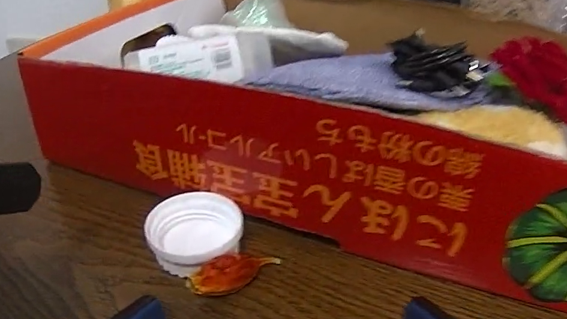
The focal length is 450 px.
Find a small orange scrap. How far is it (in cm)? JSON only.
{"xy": [229, 274], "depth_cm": 17.1}
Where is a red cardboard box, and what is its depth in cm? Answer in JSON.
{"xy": [346, 184], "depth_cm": 17.0}
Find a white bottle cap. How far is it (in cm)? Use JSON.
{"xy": [194, 226], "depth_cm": 18.5}
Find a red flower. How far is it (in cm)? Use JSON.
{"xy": [538, 79], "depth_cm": 17.8}
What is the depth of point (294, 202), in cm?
18.6
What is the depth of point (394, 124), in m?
0.15
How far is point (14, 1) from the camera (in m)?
1.02
